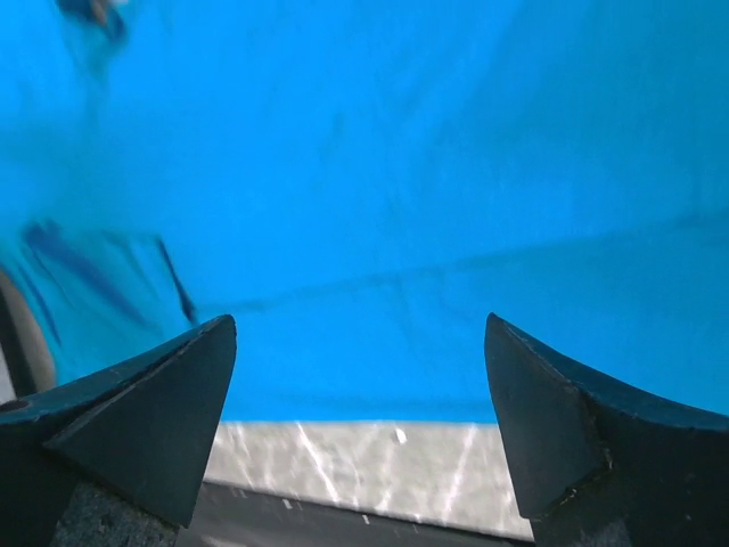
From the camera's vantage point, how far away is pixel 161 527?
3.86 inches

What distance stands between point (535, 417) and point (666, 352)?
0.574 feet

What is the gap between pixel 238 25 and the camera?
282mm

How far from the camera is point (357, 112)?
26.6cm

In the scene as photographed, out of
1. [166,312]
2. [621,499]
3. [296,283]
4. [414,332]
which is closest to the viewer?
[621,499]

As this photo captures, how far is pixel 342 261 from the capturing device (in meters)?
0.299

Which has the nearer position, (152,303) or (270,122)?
(270,122)

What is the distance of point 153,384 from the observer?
0.094m

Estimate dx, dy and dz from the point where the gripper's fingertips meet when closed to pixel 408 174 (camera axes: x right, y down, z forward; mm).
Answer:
(26, -75, 115)

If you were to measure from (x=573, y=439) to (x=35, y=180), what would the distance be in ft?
1.634

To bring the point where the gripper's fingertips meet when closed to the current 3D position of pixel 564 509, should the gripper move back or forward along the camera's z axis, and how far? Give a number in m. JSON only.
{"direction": "back", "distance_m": 0.063}

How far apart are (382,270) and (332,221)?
4.6 centimetres

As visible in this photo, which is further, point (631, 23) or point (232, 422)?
point (232, 422)

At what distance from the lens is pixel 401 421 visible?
0.318m

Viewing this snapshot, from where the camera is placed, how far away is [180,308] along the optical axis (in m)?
0.379

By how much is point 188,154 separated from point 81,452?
29.5 cm

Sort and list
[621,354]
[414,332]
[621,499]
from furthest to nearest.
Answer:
[414,332] > [621,354] > [621,499]

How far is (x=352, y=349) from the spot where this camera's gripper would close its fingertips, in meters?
0.171

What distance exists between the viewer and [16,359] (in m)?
0.510

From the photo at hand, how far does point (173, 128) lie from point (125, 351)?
0.753 feet

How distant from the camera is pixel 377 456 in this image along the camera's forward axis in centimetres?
33.6

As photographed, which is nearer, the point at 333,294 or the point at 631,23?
the point at 631,23

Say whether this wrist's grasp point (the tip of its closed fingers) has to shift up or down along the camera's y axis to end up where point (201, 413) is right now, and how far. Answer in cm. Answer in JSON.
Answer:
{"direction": "down", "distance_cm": 2.0}

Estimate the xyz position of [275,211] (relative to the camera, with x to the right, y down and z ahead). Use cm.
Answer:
(-6.8, -4.1, 31.0)

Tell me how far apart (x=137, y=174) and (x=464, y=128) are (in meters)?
0.264

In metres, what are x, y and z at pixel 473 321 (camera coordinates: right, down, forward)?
(0.061, 0.031, 0.273)

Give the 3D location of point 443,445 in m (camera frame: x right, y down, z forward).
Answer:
(0.049, 0.120, 0.308)
